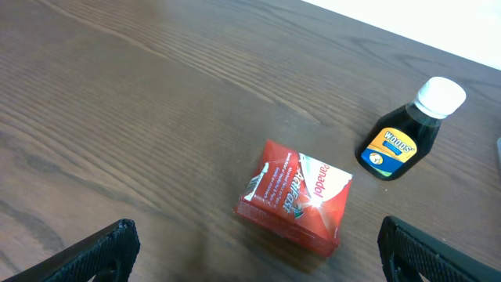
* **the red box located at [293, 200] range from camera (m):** 0.203
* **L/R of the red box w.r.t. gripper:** right
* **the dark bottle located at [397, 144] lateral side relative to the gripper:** right
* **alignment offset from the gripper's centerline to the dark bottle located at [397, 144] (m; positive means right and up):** (0.135, -0.034)
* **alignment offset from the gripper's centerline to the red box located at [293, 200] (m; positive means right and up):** (0.033, -0.060)
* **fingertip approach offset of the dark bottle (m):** 0.139
